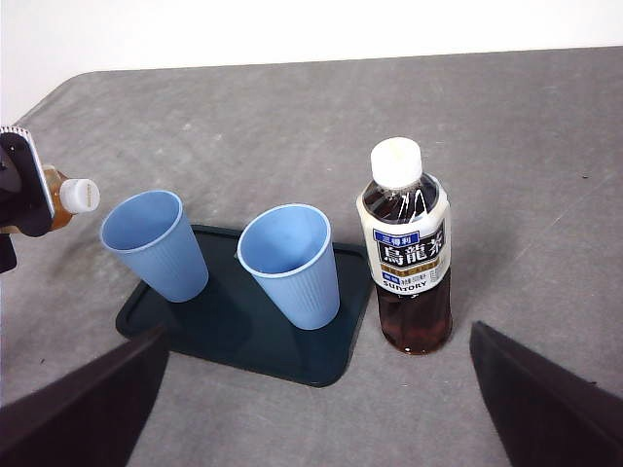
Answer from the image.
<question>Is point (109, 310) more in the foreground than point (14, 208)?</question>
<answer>No.</answer>
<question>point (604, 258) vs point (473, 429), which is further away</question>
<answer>Point (604, 258).</answer>
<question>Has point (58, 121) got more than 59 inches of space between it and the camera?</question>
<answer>No.</answer>
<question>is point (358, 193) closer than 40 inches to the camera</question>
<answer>Yes.</answer>
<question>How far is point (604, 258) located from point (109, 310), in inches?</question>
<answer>Around 20.6 inches.</answer>
